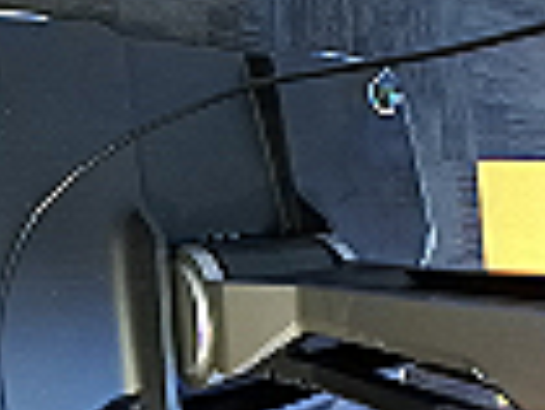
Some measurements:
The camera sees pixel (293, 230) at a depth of 560mm.
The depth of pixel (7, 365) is 349mm.
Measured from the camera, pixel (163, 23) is 791mm away.
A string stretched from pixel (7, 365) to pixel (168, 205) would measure 219mm.
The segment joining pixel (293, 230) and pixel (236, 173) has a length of 96mm.
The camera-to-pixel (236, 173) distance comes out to 553mm.
